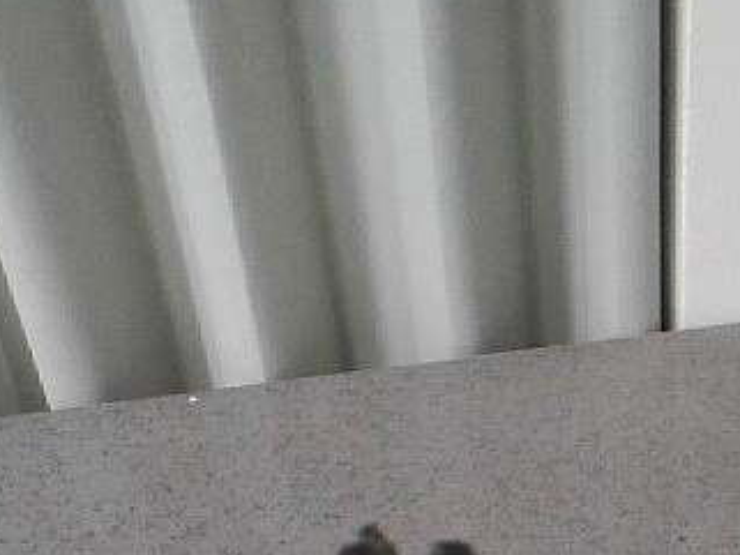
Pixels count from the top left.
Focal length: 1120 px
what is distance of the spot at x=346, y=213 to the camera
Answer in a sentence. In this image, the depth of the spot at x=346, y=213 is roughly 73.5 cm.
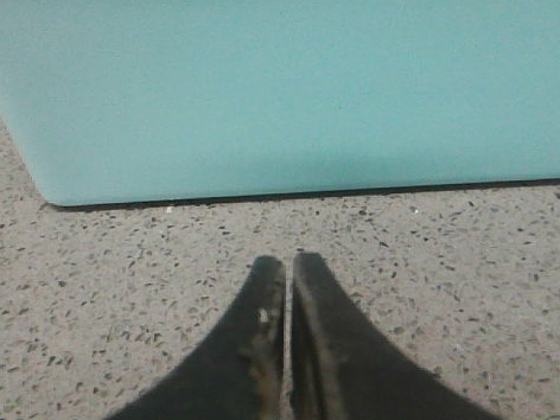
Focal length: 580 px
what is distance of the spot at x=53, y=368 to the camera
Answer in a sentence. In this image, the depth of the spot at x=53, y=368 is roughly 16.8 cm.
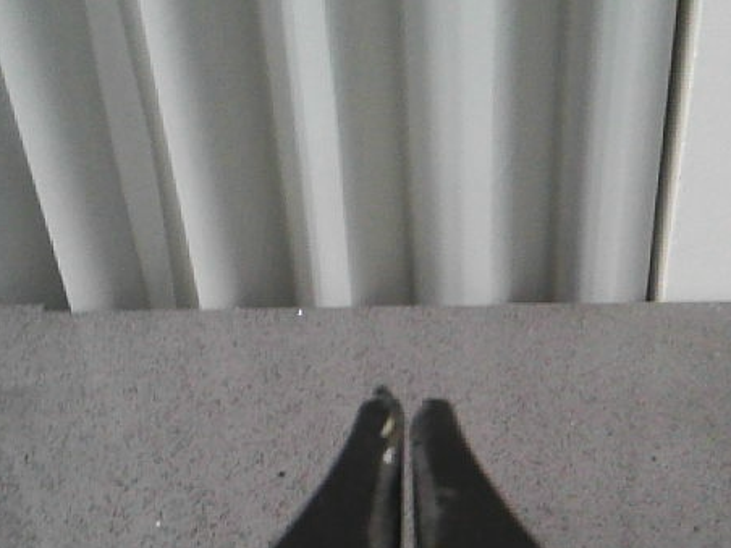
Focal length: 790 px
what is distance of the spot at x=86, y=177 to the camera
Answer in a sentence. In this image, the depth of the spot at x=86, y=177 is roughly 70.8 cm.
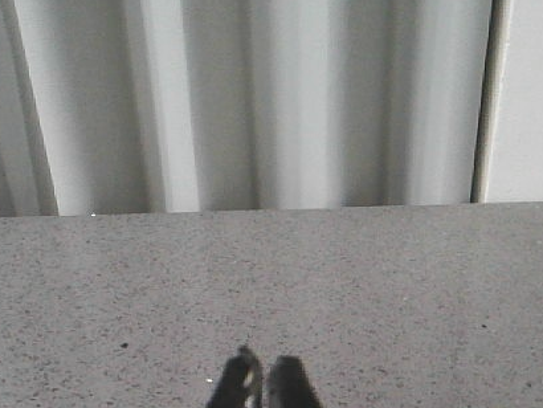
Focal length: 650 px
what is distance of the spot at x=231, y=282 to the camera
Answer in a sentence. In this image, the depth of the spot at x=231, y=282 is roughly 52.5 cm.
